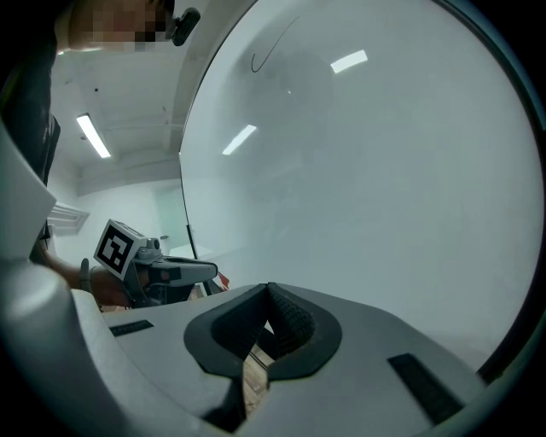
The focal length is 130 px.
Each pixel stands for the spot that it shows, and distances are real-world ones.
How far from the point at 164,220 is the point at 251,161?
334.4 centimetres

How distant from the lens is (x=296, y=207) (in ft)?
0.512

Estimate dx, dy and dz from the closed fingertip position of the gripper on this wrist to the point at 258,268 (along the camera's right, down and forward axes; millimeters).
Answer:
(-19, 47, 138)

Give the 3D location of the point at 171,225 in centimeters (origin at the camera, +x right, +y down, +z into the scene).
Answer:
(-236.1, 18.2, 255.8)

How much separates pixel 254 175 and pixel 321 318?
0.200m

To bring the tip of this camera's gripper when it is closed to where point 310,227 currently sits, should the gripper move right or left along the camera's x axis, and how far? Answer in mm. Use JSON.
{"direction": "right", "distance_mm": 52}

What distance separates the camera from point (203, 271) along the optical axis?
185 mm

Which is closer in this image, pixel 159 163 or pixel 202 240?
pixel 202 240

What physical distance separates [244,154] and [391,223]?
9.04 inches

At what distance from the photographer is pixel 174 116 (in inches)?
62.42

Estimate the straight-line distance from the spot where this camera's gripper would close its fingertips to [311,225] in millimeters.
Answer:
78

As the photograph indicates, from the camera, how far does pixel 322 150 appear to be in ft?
0.386

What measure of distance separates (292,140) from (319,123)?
0.038 metres

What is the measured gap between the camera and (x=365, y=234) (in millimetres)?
103

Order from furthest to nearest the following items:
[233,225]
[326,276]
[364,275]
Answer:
1. [233,225]
2. [326,276]
3. [364,275]

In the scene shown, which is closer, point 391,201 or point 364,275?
point 391,201

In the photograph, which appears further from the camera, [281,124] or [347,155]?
[281,124]

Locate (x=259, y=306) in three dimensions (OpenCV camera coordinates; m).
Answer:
(-0.009, 0.065, 0.084)

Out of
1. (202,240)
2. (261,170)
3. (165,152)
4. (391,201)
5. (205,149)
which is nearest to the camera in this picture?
(391,201)

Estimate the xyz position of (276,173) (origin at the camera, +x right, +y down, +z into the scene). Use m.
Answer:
(0.006, -0.060, 0.169)

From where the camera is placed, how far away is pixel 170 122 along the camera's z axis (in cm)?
164.9

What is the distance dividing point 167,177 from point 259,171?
3479mm

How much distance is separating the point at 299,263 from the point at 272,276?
74mm

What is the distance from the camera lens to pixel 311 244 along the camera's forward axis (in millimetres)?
149

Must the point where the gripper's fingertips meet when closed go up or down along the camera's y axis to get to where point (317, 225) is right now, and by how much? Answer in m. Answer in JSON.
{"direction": "up", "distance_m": 0.044}

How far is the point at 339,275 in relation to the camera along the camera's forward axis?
12.8cm

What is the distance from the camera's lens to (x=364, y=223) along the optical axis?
0.337 feet
